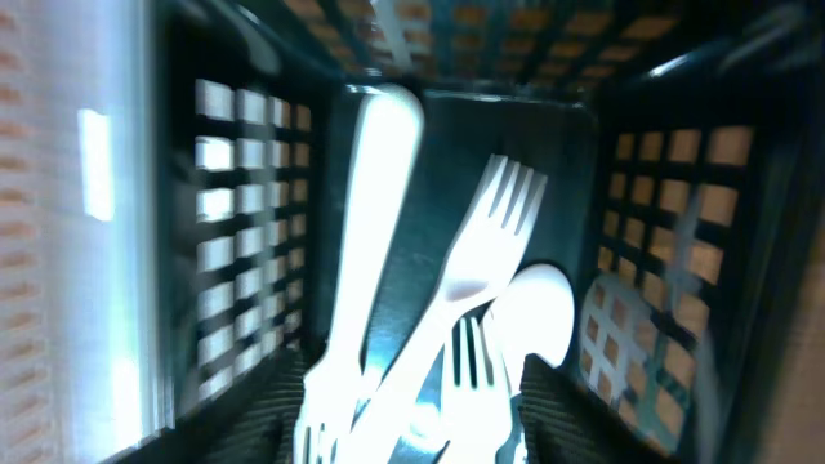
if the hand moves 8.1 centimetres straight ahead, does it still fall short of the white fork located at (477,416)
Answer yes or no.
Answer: no
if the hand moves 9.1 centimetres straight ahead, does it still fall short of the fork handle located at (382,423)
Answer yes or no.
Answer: no
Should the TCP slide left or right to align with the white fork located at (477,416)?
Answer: Going by the photo, right.
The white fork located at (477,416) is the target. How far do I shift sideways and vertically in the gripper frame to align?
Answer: Go 2.5 centimetres right and 5.5 centimetres down.
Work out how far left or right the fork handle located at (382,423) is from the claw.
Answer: It comes to 1.1 centimetres left.
